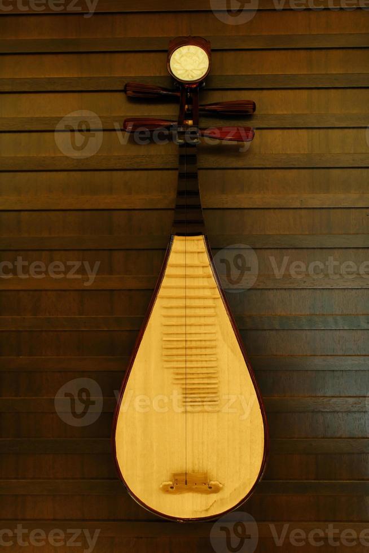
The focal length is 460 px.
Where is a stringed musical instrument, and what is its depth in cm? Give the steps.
Position in the image: (190, 341)
Edge pixels: (187, 36), (190, 517)
Size in pixels = sqrt((190 - 187)^2 + (517 - 36)^2) = 481 px
True size ≈ 102.0 cm
Distance from the camera = focal length * true size / size in pixels = 460 * 102.0 / 481 = 97.5 cm
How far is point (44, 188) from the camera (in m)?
1.087
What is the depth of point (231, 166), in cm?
107.7
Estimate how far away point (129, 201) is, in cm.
107.5
